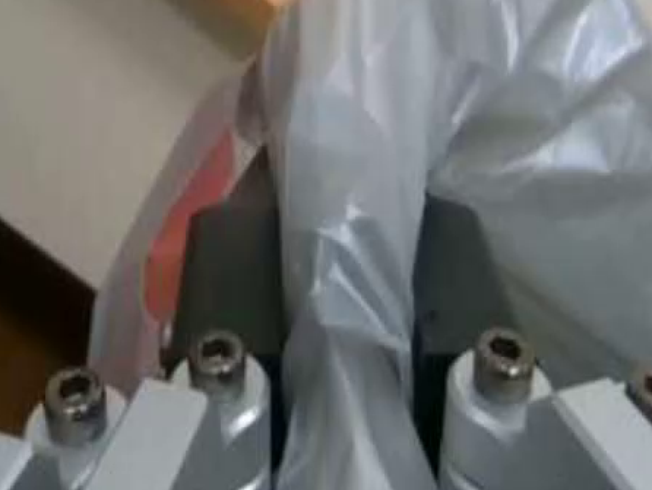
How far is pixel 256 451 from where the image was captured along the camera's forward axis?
95 millimetres

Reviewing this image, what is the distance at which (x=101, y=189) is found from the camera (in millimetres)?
362

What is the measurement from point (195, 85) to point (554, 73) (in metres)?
0.236

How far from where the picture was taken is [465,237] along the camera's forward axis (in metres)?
0.118

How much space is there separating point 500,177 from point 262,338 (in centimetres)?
6.2

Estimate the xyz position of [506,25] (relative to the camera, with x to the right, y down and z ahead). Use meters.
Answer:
(0.032, -0.029, 0.129)

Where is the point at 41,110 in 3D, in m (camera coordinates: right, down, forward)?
(-0.142, -0.050, 0.344)

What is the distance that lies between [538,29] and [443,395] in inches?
2.25

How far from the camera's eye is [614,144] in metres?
0.142

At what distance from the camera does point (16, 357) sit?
60.4 cm

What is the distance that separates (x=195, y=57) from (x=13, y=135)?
0.100 meters

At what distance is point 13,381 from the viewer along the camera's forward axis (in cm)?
58.9

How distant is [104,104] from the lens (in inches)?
13.54

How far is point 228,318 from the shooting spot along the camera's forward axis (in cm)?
10.5

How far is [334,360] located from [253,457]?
0.050 ft

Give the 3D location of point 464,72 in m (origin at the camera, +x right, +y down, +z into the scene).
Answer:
(0.024, -0.023, 0.129)

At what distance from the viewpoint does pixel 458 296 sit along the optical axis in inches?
4.25

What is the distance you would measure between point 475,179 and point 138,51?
234 millimetres
